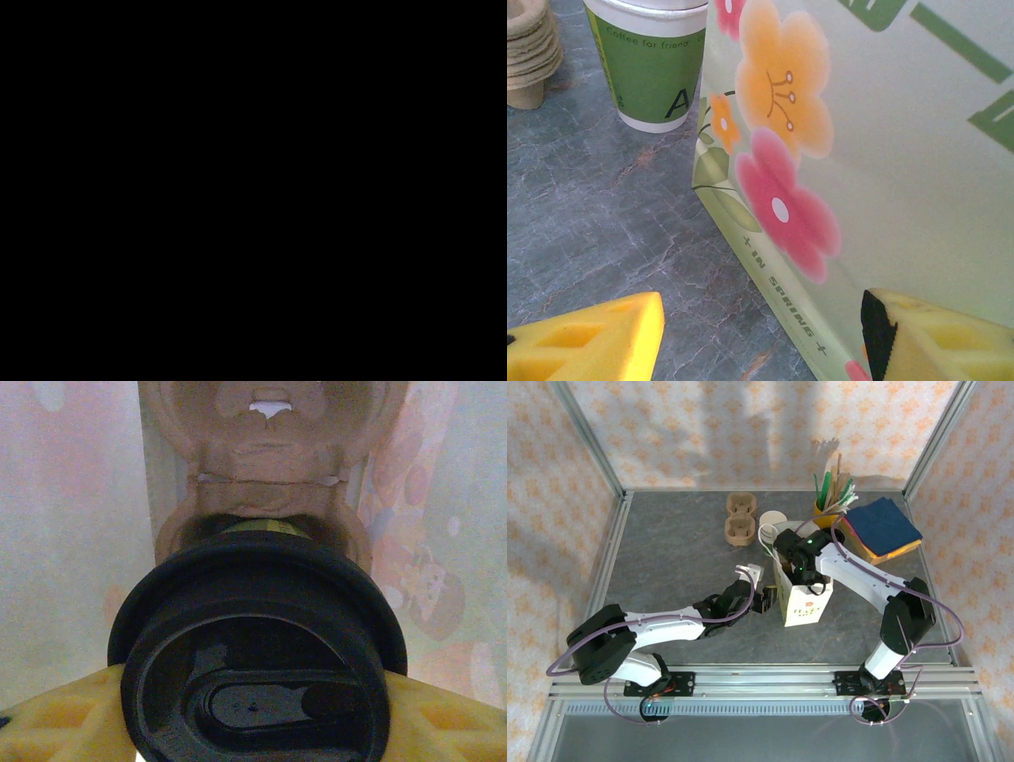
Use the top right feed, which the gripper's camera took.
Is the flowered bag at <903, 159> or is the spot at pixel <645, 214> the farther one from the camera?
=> the spot at pixel <645, 214>
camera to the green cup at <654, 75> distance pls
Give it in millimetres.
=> 207 millimetres
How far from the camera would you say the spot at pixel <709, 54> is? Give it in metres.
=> 0.151 metres
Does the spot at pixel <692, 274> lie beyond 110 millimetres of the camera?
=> yes
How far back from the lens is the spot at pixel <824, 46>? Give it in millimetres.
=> 91 millimetres
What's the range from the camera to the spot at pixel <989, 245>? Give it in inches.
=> 2.9 inches
